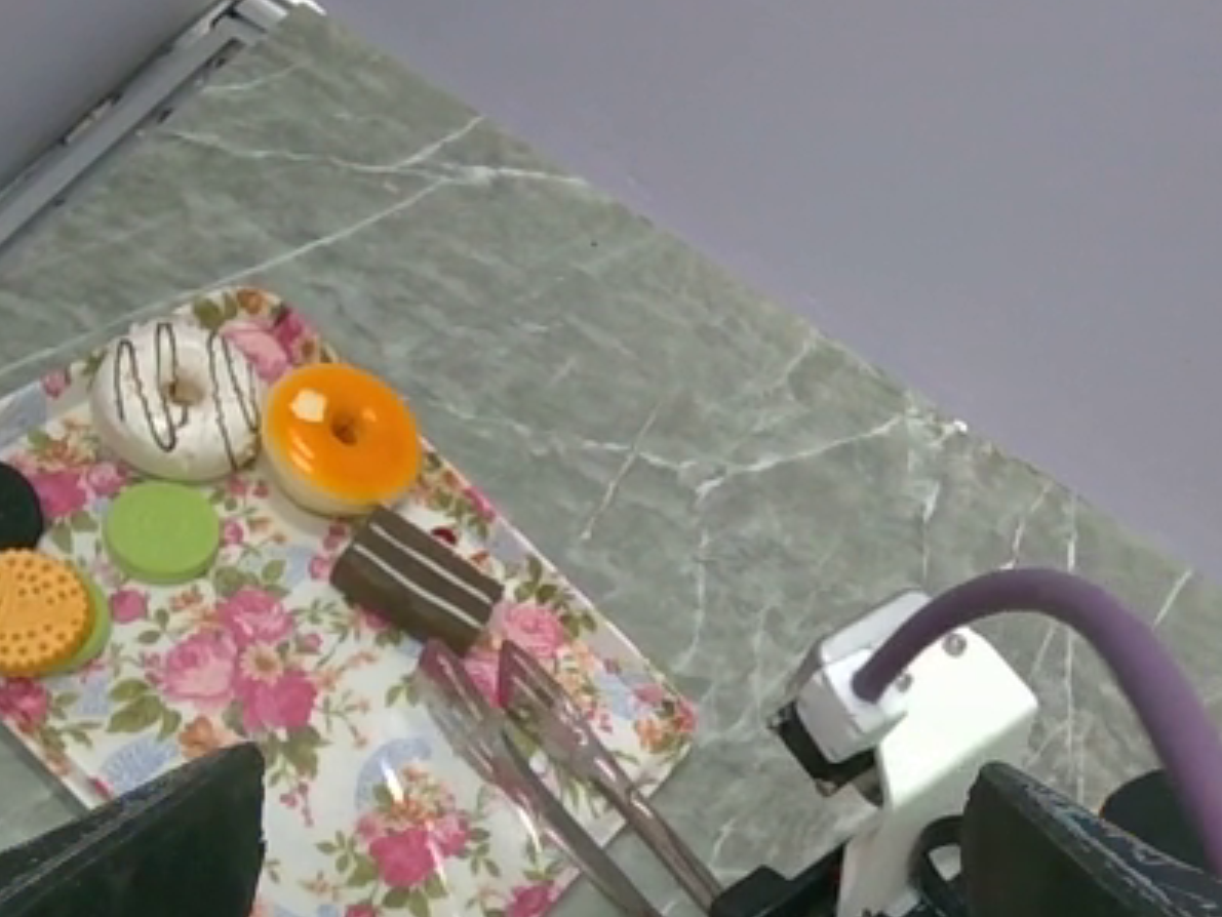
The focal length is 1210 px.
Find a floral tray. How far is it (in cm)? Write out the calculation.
Location: (410, 878)
Edges: (92, 804), (327, 569)
Span in the image = sqrt((327 - 92)^2 + (804 - 569)^2) = 332 px
Physical span: about 13.4 cm
Distance from the camera = focal length * physical span / span in the image = 1210 * 13.4 / 332 = 48.8 cm
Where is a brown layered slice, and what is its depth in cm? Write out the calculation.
Location: (392, 570)
Edges: (352, 542), (485, 627)
Span in the image = sqrt((485 - 352)^2 + (627 - 542)^2) = 158 px
Physical span: about 6.4 cm
Distance from the camera = focal length * physical span / span in the image = 1210 * 6.4 / 158 = 49.0 cm
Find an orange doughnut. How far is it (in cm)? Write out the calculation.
Location: (343, 441)
Edges: (312, 367), (368, 507)
Span in the image = sqrt((368 - 312)^2 + (507 - 367)^2) = 151 px
Physical span: about 6.5 cm
Distance from the camera = focal length * physical span / span in the image = 1210 * 6.5 / 151 = 52.1 cm
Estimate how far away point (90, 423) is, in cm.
49.8
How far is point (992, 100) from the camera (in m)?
0.592
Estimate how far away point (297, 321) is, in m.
0.553
